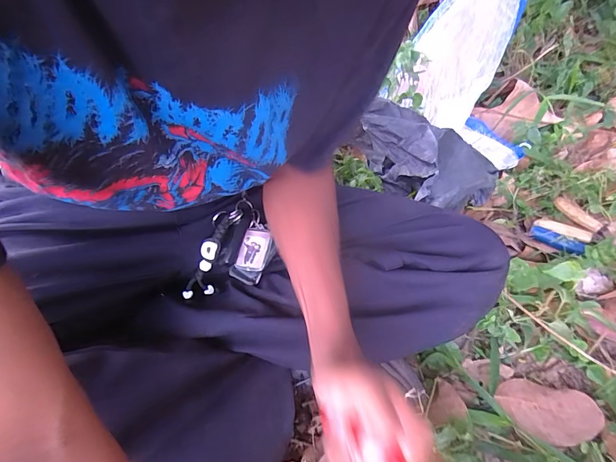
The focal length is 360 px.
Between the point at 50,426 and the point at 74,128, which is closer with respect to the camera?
the point at 50,426

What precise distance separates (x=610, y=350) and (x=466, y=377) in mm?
224

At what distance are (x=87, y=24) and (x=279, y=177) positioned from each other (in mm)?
234

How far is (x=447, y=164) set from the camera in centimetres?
57.2

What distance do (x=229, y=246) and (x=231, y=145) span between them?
16.8 cm

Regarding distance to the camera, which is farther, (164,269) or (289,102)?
(164,269)

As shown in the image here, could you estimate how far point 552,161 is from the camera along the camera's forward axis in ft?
2.41

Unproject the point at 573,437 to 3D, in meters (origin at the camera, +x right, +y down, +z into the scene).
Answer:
(0.312, 0.244, 0.423)

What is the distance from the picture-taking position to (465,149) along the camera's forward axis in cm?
58.9

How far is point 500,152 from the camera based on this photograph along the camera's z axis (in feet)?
2.49

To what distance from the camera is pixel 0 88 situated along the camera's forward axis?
0.18m

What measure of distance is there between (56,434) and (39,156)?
0.17 meters

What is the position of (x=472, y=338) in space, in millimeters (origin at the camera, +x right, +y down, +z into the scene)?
(240, 157, 524)

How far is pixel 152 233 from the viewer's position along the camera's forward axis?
399mm

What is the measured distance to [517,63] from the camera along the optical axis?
984mm

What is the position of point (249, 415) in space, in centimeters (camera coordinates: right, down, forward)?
(-6.1, 19.3, 37.7)

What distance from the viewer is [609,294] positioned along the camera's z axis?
1.808ft

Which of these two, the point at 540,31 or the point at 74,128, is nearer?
the point at 74,128

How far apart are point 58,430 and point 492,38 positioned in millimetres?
1086

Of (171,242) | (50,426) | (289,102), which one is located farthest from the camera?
(171,242)

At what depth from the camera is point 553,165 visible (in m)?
0.72

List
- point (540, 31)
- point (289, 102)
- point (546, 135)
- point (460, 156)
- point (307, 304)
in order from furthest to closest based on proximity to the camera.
point (540, 31)
point (546, 135)
point (460, 156)
point (307, 304)
point (289, 102)

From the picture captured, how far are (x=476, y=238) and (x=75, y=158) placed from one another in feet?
1.25
